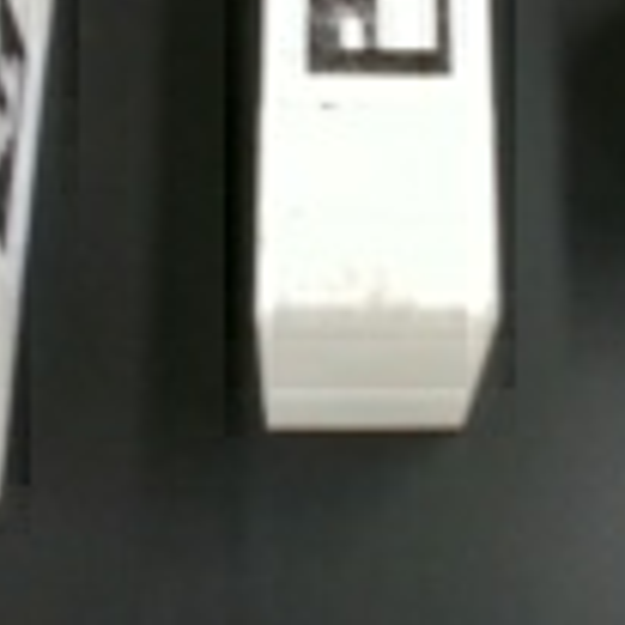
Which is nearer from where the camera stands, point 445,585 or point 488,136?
point 488,136

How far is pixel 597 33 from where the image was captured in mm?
159

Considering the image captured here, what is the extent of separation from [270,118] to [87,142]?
4.5 centimetres

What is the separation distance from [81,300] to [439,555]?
0.196 feet

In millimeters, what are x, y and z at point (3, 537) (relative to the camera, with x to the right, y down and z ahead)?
(-46, 19, 145)

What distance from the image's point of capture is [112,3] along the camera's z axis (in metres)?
0.161

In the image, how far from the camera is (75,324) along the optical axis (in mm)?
151

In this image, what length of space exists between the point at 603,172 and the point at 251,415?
0.061 m

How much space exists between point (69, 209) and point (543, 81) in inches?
3.08

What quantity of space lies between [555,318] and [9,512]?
0.085m

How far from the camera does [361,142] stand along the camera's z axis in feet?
0.402

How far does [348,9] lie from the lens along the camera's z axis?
0.126m

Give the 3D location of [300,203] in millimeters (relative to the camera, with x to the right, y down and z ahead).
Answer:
(-2, -8, 121)

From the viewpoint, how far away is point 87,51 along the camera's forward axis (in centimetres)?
15.9

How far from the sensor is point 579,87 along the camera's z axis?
15.8cm

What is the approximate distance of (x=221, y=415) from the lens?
148 mm

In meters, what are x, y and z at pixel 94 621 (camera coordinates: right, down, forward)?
(-0.032, 0.025, 0.142)

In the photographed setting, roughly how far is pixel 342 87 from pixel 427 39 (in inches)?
0.47

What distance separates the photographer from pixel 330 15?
4.96 inches

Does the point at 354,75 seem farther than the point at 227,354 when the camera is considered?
No

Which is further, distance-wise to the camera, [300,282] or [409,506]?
[409,506]
